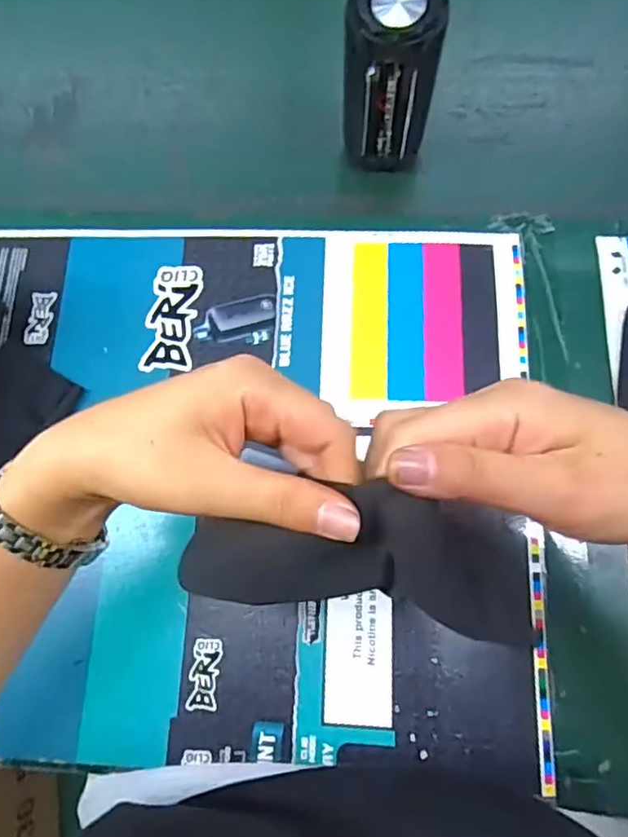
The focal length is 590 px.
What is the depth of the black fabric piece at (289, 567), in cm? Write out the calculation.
Edge pixels: (196, 524), (529, 576)
True size ~ 13.4 cm
Size in pixels = sqrt((529 - 196)**2 + (576 - 524)**2) = 337 px
Depth = focal length * true size / size in pixels = 590 * 13.4 / 337 = 23.5 cm
